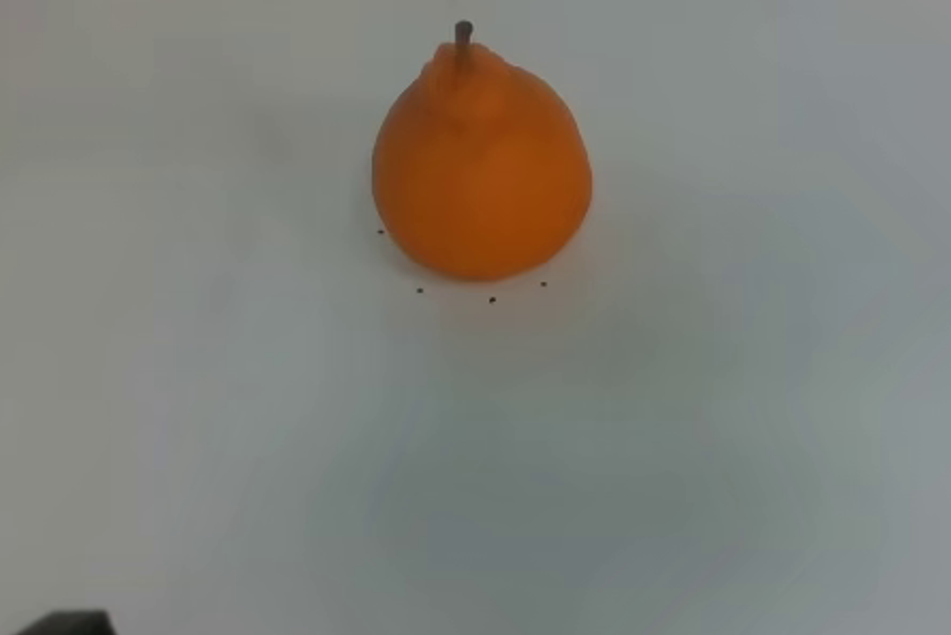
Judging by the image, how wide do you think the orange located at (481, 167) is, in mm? 82 mm
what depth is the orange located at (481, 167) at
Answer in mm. 461 mm
